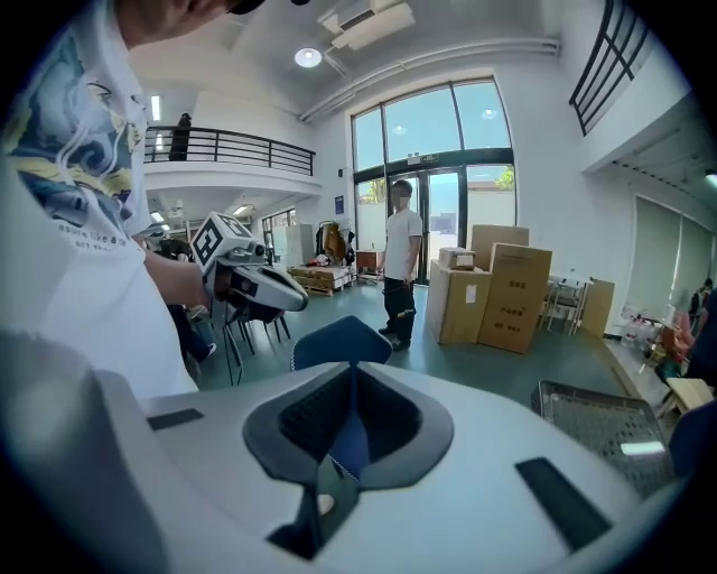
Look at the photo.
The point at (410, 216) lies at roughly five feet from the camera.
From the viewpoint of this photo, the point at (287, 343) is six feet away.
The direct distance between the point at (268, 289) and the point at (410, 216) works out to five feet.
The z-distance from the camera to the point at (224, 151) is eight feet.
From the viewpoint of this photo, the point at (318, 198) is fifteen feet away.
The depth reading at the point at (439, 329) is six feet.
